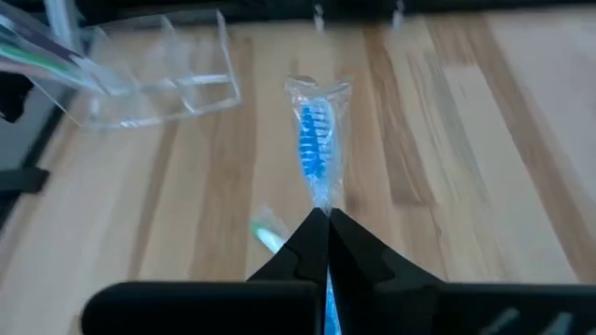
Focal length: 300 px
3D distance between the blue toothbrush at column 316, row 150 and the point at column 396, row 112: 24.9 cm
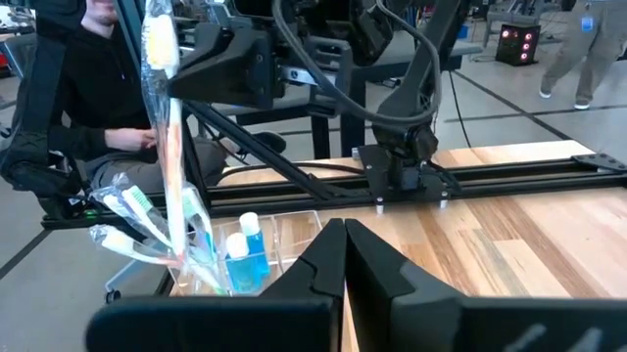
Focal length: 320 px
3D distance between the point at column 340, row 240 and the point at column 127, row 245: 27.1 cm
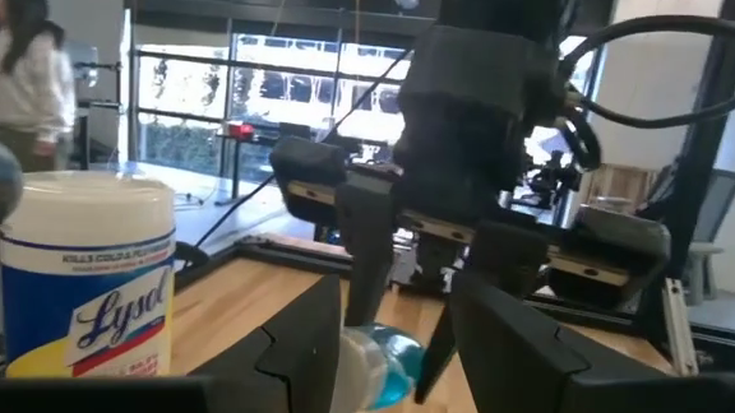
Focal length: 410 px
3D distance between the cap at column 350, row 370 and the point at column 271, row 115: 480.8 cm
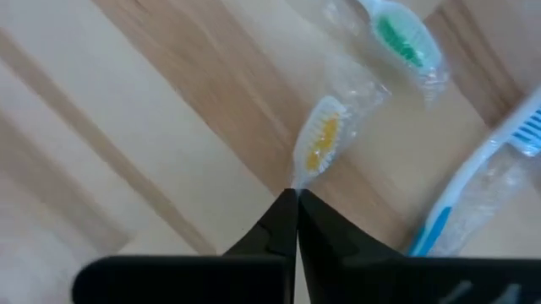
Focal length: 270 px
3D distance between the blue toothbrush at column 461, row 181 and the point at column 368, row 155: 4.0 cm
